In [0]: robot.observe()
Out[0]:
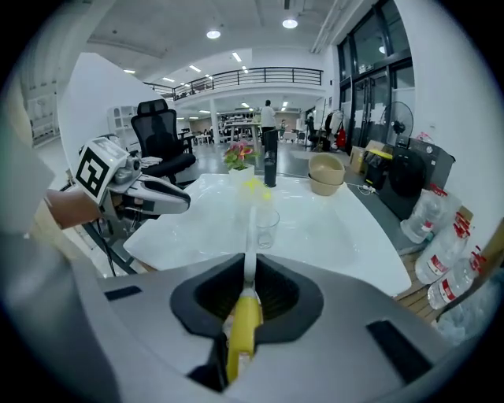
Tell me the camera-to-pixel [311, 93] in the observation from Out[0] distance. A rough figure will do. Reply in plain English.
Roughly 12 ft from the viewpoint.
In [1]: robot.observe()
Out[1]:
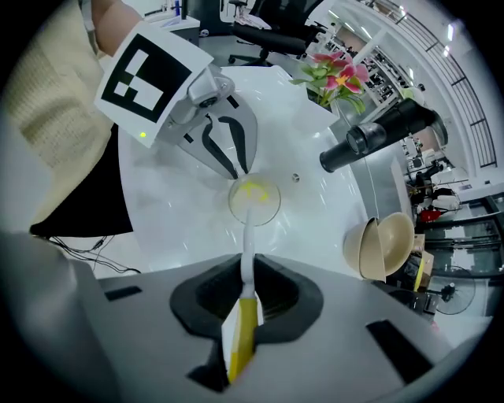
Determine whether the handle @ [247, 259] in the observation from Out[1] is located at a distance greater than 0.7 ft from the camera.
no
